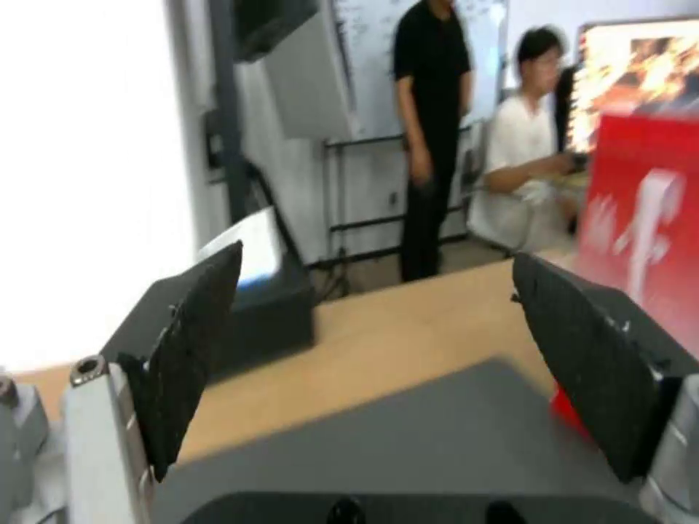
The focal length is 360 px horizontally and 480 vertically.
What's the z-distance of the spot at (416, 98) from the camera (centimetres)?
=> around 205.9 cm
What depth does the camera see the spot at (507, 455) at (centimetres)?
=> around 40.5 cm
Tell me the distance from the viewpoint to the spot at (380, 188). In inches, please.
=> around 120.6 in
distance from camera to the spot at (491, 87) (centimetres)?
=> around 311.5 cm
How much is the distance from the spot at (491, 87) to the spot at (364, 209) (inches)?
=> around 54.9 in
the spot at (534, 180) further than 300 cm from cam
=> no
